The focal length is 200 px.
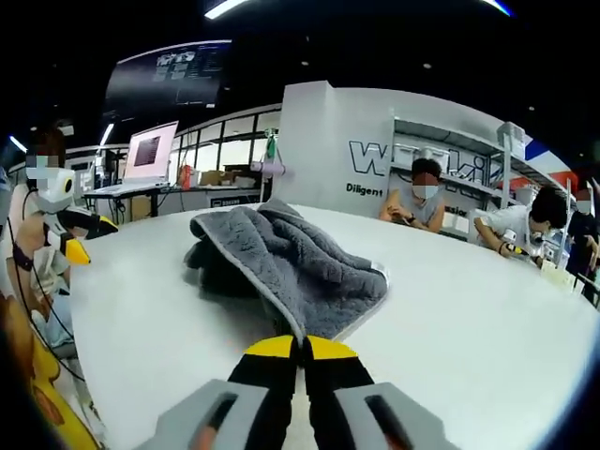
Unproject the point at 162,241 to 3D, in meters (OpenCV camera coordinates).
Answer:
(-0.341, 0.001, 0.400)

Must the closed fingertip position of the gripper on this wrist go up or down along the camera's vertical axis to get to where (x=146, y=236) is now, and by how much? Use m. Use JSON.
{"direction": "up", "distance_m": 0.067}

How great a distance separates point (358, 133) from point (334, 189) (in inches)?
43.39

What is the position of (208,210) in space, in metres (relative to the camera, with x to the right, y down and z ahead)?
(-0.432, -0.142, 0.841)

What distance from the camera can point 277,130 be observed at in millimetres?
3613

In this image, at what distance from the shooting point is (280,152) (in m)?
3.359

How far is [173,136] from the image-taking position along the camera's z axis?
1.866ft

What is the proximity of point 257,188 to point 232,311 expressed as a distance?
3.133 meters

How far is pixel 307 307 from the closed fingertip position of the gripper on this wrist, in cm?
9.9

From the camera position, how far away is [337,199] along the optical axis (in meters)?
3.299

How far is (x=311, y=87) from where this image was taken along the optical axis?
286.5 cm

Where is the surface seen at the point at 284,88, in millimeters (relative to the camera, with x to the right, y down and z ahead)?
(-352, -3143, 3170)

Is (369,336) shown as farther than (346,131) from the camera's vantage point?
No

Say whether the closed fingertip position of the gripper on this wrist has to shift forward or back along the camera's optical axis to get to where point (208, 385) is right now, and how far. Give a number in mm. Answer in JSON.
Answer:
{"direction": "back", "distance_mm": 75}

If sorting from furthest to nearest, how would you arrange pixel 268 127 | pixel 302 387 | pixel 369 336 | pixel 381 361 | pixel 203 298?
pixel 268 127 > pixel 203 298 > pixel 369 336 > pixel 381 361 > pixel 302 387

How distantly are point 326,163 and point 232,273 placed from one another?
3208 mm

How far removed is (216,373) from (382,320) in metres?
0.198

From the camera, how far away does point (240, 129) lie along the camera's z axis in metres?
3.959

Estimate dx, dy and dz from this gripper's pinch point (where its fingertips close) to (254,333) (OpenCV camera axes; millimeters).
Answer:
(-60, 41, 58)

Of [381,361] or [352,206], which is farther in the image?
[352,206]

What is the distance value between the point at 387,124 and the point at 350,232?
10.073ft

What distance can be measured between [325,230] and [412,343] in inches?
20.24

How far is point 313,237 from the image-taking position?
0.911ft

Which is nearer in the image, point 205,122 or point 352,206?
point 352,206

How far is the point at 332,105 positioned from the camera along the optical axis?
2935 millimetres

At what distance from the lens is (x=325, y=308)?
225 millimetres

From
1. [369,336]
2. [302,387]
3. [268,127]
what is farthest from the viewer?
[268,127]
